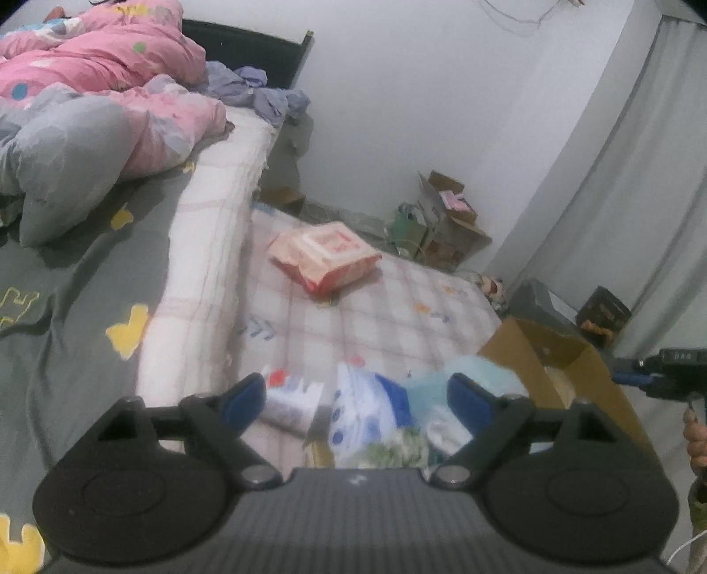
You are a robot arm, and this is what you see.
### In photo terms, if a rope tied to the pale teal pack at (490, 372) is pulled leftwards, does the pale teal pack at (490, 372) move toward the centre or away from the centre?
toward the centre

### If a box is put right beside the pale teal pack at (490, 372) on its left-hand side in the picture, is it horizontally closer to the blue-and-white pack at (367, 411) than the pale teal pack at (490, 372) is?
yes

